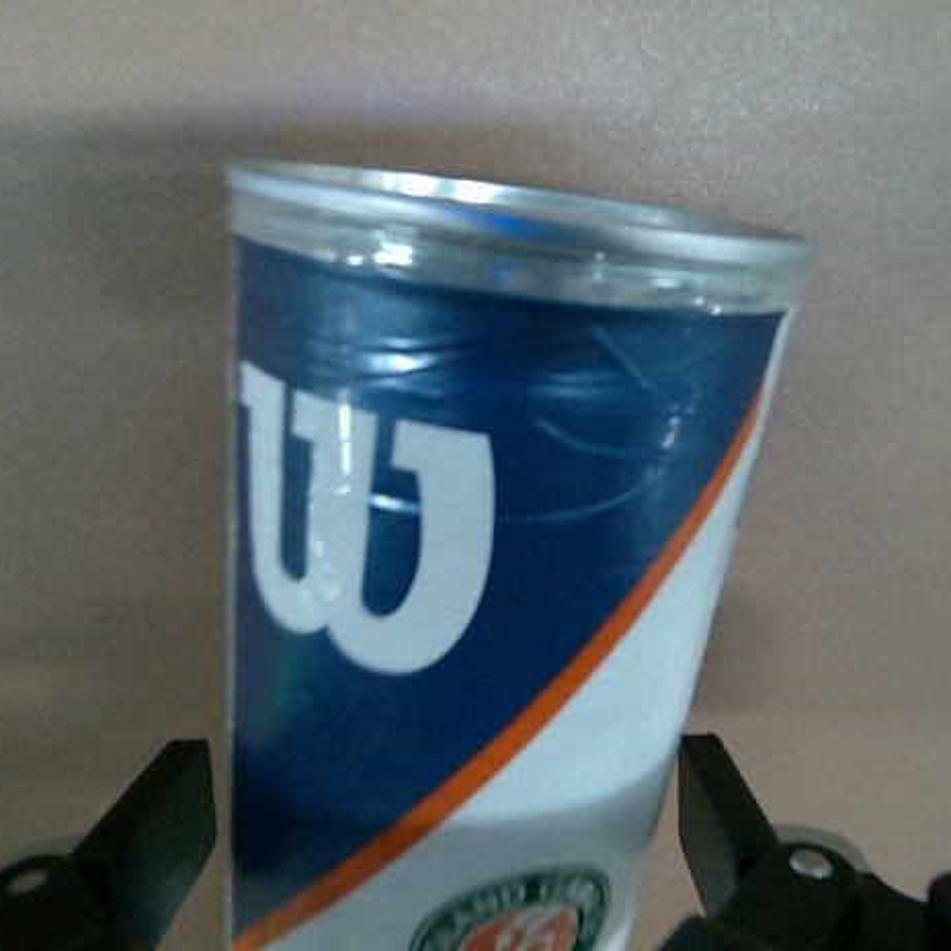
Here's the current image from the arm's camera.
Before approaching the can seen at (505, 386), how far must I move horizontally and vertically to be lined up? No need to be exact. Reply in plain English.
11 mm right and 76 mm up to line up with the can seen at (505, 386).

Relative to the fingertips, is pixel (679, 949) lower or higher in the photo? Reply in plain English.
Pixel (679, 949) is lower in the photo.

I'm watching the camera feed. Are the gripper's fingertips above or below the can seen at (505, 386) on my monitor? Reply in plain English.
In the 2D image, the gripper's fingertips are below the can seen at (505, 386).

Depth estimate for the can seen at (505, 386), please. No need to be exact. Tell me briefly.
About 87 mm.

